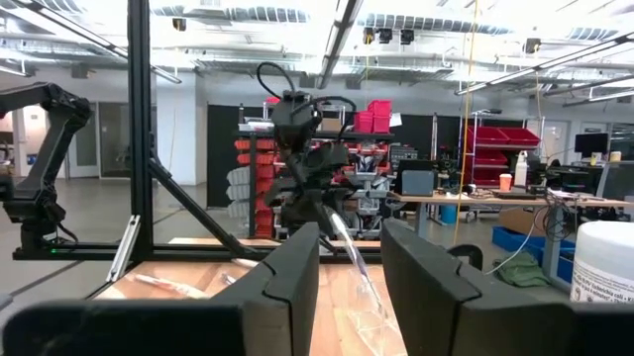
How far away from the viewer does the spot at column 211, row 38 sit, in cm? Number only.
444.0

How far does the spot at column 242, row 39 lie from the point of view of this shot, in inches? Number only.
177.5

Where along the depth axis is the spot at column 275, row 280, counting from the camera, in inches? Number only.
2.6

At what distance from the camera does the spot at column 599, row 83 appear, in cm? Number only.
497.4

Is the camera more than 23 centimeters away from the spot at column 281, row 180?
Yes

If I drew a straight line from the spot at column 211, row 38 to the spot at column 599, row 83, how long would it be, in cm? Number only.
596.5

